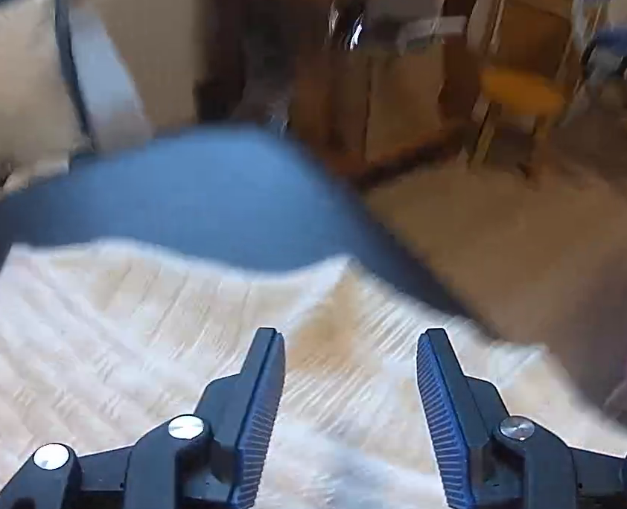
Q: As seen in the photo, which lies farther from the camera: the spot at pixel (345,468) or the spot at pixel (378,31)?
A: spot at pixel (378,31)
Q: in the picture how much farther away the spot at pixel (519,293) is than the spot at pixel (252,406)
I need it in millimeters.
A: 813
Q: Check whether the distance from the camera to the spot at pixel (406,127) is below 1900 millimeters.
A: yes
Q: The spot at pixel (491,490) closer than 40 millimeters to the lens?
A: no
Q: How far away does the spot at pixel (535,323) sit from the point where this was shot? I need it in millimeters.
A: 844
